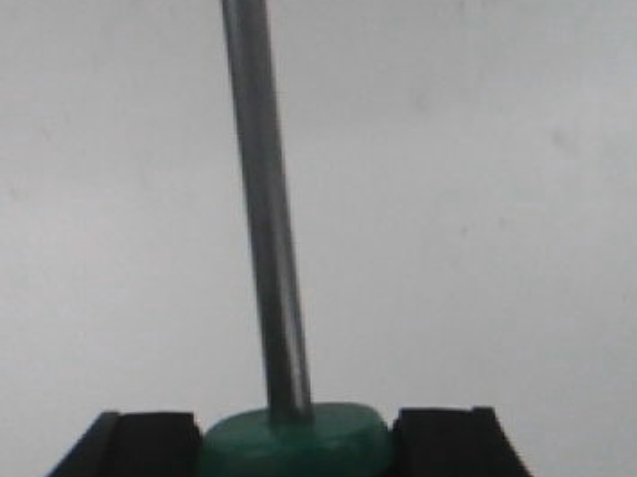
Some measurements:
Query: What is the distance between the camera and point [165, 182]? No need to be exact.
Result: 32 cm
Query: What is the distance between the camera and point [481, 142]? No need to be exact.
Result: 33 cm
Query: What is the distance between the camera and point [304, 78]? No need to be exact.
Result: 34 cm
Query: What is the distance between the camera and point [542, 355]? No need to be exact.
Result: 30 cm
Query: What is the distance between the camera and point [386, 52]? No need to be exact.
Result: 34 cm
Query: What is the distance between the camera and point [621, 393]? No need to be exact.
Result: 29 cm
